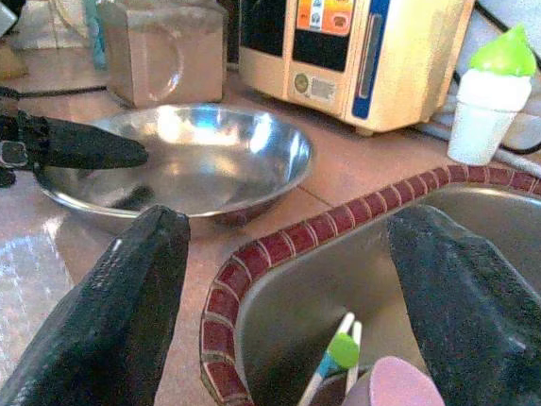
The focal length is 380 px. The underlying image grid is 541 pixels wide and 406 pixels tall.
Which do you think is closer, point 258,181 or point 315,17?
point 258,181

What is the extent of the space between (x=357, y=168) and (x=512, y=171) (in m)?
0.15

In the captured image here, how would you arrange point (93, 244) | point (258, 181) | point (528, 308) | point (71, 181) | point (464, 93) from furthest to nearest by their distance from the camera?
point (464, 93) → point (258, 181) → point (71, 181) → point (93, 244) → point (528, 308)

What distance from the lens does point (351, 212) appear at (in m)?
0.27

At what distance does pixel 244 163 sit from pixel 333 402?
188 millimetres

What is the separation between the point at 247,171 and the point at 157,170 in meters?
0.07

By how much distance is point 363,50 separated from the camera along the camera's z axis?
331 mm

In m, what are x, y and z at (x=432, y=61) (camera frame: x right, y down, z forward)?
(0.154, -0.134, 0.357)

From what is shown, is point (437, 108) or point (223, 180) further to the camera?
point (437, 108)

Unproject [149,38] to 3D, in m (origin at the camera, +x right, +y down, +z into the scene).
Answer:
(-0.118, -0.161, 0.360)

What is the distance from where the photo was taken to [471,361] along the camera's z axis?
0.217 ft

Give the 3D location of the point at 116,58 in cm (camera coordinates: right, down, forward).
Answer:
(-16.7, -15.7, 39.9)

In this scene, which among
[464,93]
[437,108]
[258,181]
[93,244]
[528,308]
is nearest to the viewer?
[528,308]

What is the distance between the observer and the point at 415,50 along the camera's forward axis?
12.98 inches

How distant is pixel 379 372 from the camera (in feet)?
0.84

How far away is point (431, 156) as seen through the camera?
366 millimetres

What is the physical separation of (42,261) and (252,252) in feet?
0.37

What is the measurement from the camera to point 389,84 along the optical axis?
0.33m

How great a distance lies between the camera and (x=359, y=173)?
12.66 inches

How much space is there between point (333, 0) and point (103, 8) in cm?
23.8

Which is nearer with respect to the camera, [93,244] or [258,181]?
[93,244]

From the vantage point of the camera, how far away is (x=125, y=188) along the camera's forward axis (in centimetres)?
27.7

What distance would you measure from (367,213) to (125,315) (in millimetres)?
237
